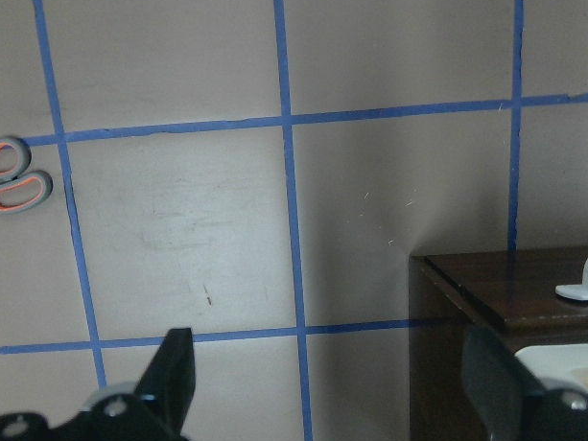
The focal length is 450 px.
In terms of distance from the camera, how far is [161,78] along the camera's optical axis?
453mm

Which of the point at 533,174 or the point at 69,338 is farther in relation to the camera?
the point at 69,338

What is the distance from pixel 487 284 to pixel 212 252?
0.277 meters

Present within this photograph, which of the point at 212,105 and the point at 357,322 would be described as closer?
the point at 212,105

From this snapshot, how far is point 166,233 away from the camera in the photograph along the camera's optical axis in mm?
485

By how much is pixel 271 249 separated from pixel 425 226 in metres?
0.167

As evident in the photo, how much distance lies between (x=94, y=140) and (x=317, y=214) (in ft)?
0.801

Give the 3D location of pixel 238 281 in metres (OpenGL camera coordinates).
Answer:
(-0.061, -0.067, -0.495)

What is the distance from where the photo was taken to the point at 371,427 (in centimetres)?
52.9

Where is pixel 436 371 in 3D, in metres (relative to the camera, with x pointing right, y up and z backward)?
(0.131, -0.138, -0.409)

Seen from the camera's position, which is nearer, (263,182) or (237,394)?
(263,182)

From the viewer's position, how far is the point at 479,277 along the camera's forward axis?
1.280 feet

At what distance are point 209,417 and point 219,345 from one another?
93 mm

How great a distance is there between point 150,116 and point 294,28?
0.171 meters

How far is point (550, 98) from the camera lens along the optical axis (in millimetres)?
454

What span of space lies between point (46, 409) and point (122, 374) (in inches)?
4.10

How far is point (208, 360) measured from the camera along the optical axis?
514 mm

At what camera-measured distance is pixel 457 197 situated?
47.5 cm

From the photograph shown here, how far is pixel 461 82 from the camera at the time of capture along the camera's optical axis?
452 millimetres

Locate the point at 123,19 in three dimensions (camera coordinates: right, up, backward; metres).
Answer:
(-0.168, 0.198, -0.443)

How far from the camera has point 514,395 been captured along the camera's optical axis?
108 mm
